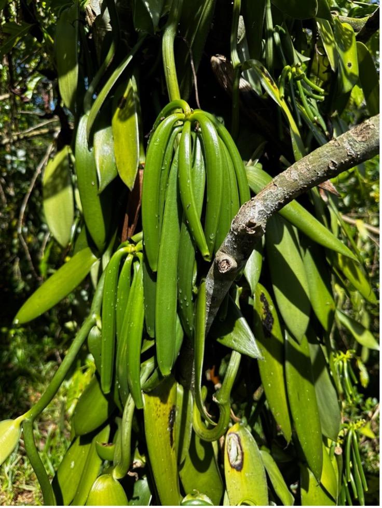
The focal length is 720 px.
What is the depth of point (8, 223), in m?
1.330
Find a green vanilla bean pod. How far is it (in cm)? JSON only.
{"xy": [167, 274], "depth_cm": 51.0}
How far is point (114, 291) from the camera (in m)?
0.550
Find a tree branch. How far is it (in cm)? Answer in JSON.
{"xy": [278, 198], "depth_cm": 45.1}
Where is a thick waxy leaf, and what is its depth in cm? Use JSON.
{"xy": [272, 358], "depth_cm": 59.2}
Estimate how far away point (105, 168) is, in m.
0.581
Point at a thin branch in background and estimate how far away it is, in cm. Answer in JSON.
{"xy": [25, 203], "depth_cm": 101.2}
